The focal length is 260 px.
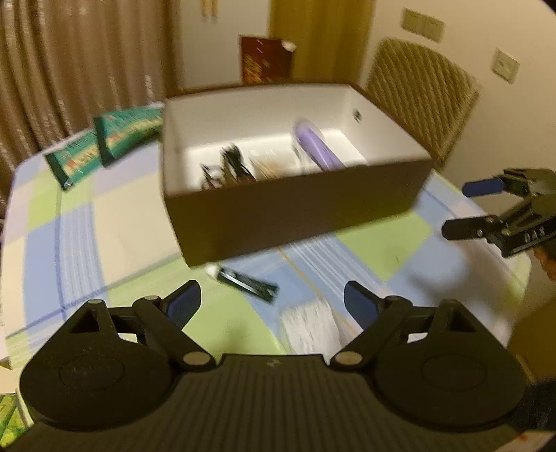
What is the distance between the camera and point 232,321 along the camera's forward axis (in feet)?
0.84

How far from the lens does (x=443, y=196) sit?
1.352 feet

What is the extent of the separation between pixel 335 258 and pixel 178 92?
1.107ft

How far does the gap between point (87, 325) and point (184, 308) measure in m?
0.05

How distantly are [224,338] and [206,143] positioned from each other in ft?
1.09

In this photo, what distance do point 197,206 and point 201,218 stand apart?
0.057 feet

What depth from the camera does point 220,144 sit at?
0.45 meters

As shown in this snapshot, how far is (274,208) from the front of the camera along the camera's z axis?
0.26 metres

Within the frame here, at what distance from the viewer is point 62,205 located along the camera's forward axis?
1.086 ft

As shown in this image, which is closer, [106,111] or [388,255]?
[388,255]

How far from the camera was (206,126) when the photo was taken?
1.357 feet

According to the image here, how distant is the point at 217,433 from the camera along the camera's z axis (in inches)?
1.42

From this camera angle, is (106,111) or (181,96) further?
(106,111)

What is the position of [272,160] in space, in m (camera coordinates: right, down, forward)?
(-0.004, -0.096, 0.402)

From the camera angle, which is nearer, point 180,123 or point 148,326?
point 148,326

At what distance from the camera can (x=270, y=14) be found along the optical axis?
56.3cm

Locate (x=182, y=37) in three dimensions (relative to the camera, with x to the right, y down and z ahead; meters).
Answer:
(-0.477, -0.952, 1.030)

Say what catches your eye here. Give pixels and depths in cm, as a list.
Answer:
- quilted chair [420, 94]: 73.7 cm
- dark green tube [247, 280]: 27.9 cm
- dark red paper bag [266, 62]: 49.4 cm
- purple tube [316, 149]: 42.1 cm
- brown box [295, 215]: 27.6 cm
